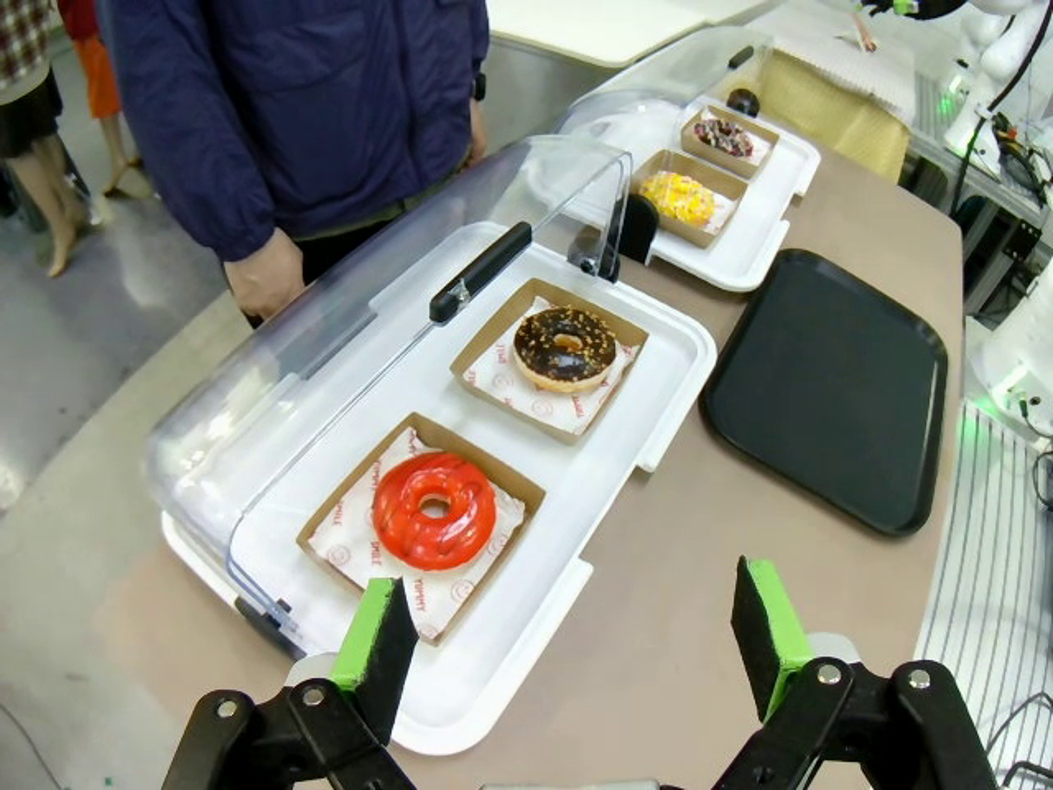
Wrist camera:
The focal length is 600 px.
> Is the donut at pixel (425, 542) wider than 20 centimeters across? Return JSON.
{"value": false}
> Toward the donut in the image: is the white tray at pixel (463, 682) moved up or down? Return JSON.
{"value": "up"}
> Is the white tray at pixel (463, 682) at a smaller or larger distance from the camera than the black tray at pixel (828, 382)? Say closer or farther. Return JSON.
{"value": "closer"}
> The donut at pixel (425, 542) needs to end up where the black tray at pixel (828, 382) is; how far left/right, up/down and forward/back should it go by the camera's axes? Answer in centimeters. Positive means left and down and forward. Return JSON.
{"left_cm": -39.5, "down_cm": -12.0, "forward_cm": 17.9}
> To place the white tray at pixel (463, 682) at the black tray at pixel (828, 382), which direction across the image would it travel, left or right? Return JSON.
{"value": "right"}
